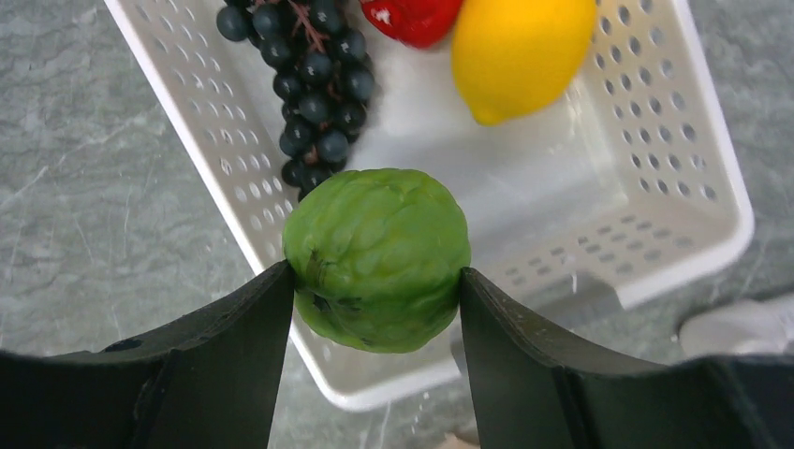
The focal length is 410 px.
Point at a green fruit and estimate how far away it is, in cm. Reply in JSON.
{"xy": [376, 257], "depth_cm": 12.5}
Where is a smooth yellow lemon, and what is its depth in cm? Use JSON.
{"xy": [521, 51], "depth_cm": 18.7}
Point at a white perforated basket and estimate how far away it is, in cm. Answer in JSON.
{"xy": [692, 235], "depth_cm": 18.8}
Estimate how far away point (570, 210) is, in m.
0.253
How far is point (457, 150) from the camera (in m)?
0.247
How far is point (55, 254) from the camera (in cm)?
27.4
